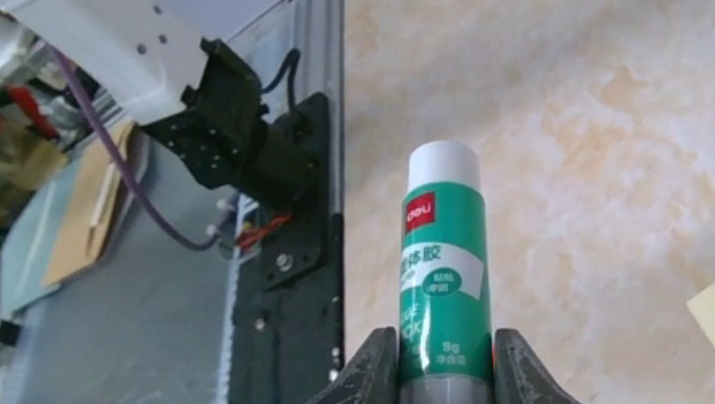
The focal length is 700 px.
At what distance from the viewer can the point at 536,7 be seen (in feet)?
1.787

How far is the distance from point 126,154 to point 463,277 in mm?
834

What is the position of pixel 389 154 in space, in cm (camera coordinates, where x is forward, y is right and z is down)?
(58.3, 2.8, -3.9)

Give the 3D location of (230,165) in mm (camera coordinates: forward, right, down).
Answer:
(567, -95, -27)

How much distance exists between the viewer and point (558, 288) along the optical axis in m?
0.404

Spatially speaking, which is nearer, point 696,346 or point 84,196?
point 696,346

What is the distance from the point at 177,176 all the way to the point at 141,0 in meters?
0.340

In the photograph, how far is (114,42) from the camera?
0.484m

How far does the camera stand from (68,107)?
1094 millimetres

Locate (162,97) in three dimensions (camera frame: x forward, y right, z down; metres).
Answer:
(0.514, -0.131, -0.071)

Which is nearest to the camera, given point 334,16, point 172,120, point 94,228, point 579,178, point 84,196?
point 579,178

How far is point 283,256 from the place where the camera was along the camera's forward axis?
23.13 inches

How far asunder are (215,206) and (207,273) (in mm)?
81

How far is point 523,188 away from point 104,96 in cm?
80.6

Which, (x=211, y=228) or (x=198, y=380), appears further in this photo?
(x=211, y=228)

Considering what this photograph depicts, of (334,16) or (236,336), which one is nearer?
(236,336)

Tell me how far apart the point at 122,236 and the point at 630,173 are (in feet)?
1.987

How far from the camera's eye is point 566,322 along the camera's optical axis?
0.388 m

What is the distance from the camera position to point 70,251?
897 millimetres

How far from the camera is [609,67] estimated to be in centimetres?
46.0

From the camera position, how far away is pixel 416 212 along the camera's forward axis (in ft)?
0.520

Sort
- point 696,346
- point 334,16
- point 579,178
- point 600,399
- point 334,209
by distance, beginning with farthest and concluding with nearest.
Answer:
point 334,16, point 334,209, point 579,178, point 600,399, point 696,346

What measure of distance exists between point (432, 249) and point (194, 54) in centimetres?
41.7
